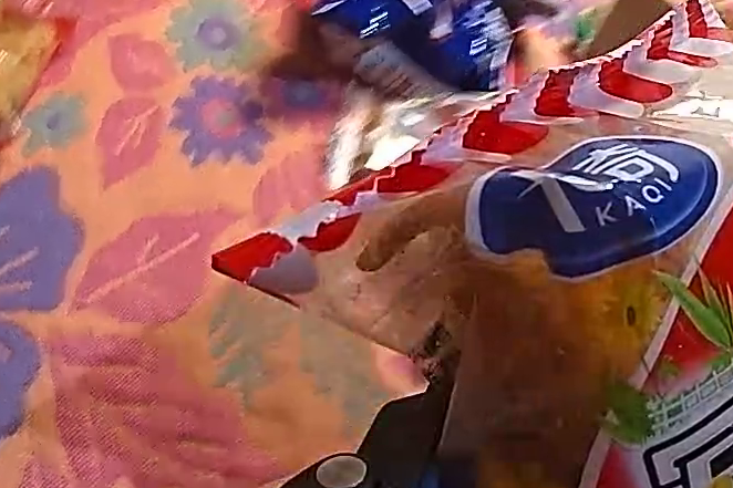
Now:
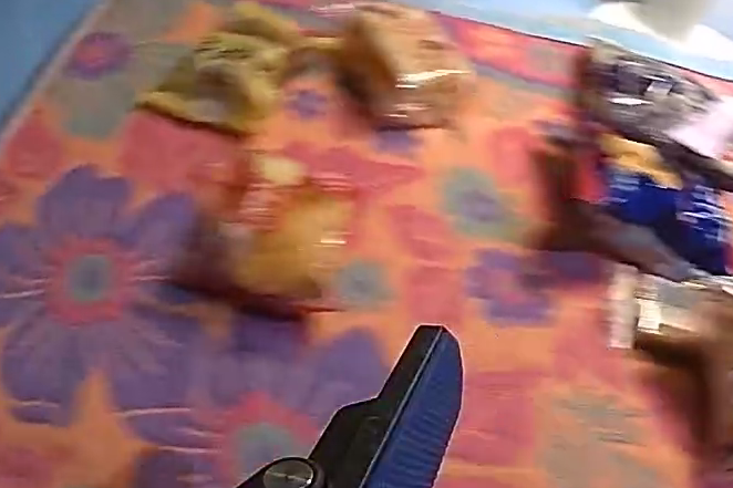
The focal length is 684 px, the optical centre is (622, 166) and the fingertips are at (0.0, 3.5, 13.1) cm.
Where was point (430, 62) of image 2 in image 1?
out of view
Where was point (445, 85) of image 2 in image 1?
out of view
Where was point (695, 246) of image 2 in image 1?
[460, 68]
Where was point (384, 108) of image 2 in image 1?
out of view
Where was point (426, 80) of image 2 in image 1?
out of view
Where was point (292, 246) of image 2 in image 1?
out of view
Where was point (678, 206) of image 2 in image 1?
[435, 20]
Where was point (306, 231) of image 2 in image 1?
out of view
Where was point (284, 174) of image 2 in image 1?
out of view
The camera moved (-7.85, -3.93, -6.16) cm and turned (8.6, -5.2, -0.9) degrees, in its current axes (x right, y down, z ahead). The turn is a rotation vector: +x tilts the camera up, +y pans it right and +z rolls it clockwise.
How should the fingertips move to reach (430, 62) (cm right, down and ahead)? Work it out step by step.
In image 1: out of view, so can't triangulate
Estimated depth ≈ 34.2 cm
Right of the camera ≈ -10.0 cm
Down from the camera ≈ -5.4 cm
From the fingertips = (right, down, depth) - fingertips = (-10.0, -5.4, 34.2) - (0.0, 3.5, 13.1) = (-10.0, -8.9, 21.1) cm
Would the fingertips close on that exact spot? no
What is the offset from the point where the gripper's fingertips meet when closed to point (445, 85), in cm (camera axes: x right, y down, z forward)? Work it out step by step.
In image 1: out of view, so can't triangulate
Estimated depth ≈ 34.2 cm
Right of the camera ≈ -9.1 cm
Down from the camera ≈ -4.2 cm
From the fingertips = (right, down, depth) - fingertips = (-9.1, -4.2, 34.2) - (0.0, 3.5, 13.1) = (-9.1, -7.7, 21.1) cm
Would the fingertips close on that exact spot? no
